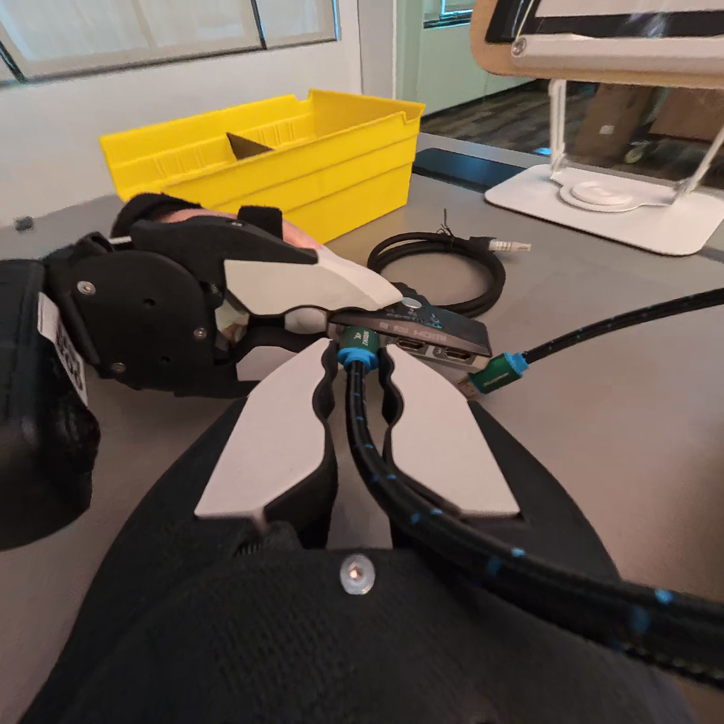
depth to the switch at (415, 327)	15.5 centimeters
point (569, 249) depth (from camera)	30.8 centimeters
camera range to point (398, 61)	278.0 centimeters
